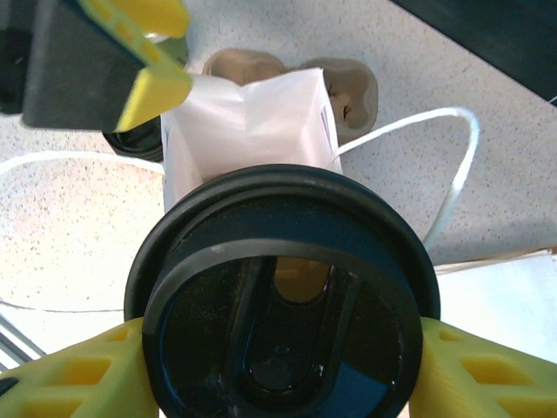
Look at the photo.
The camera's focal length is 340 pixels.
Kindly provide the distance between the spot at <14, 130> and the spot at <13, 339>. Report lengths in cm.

28.2 centimeters

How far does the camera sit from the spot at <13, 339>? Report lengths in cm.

41.4 centimeters

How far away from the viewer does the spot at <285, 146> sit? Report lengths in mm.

289 millimeters

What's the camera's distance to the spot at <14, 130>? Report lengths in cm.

47.4 centimeters

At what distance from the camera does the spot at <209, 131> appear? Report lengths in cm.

24.5 centimeters

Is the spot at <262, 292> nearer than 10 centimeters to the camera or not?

Yep

